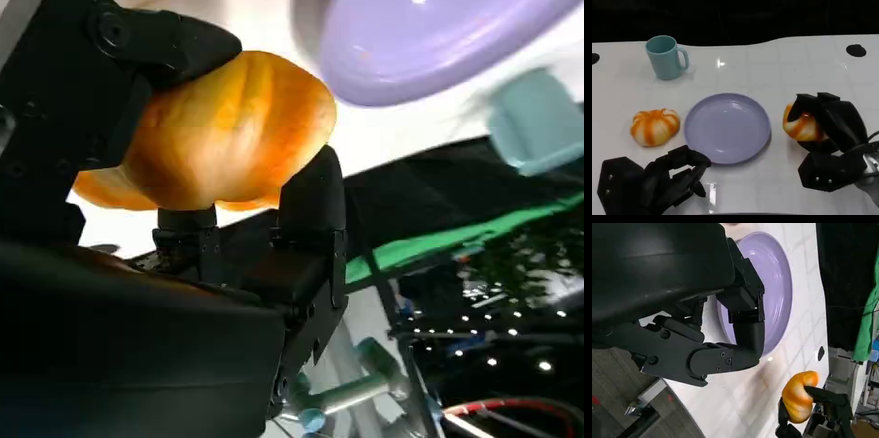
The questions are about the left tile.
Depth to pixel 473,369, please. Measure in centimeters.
Roughly 460.6 cm.
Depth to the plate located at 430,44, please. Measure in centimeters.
Roughly 27.3 cm.
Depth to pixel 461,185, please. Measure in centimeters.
Roughly 91.3 cm.
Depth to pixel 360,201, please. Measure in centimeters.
Roughly 93.1 cm.
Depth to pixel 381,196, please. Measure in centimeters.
Roughly 92.8 cm.
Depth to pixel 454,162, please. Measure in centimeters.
Roughly 93.3 cm.
